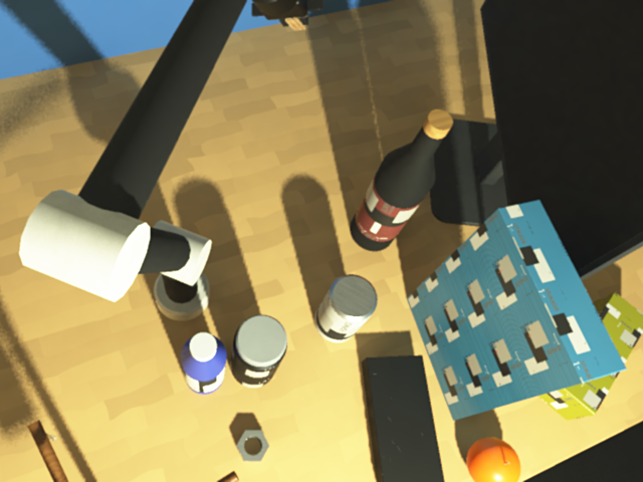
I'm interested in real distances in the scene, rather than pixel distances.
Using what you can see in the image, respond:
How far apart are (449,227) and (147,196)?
64.0 cm

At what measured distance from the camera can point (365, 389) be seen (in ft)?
2.625

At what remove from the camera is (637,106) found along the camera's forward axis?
60.2 cm

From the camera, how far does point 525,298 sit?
0.589m

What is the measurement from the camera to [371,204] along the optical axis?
79.9 cm

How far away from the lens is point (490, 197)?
0.977 meters

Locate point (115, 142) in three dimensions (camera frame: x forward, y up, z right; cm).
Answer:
(41.3, 7.7, -16.0)

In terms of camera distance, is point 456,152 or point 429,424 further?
point 456,152

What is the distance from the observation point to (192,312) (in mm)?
770

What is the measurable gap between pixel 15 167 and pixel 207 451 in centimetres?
53.8

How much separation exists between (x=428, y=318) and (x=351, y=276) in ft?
0.509

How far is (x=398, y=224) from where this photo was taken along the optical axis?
815 mm

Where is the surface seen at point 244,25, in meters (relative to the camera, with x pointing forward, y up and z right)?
(1.039, 0.414, -0.148)

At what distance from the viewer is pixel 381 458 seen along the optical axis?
73.7cm

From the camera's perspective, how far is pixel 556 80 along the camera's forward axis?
0.760m

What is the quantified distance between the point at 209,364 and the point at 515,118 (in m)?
0.588

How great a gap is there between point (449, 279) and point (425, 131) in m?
0.203

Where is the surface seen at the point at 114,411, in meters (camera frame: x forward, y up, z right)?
(0.726, -0.232, -0.282)

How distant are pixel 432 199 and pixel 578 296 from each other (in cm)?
40.8

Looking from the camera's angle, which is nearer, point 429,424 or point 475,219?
point 429,424
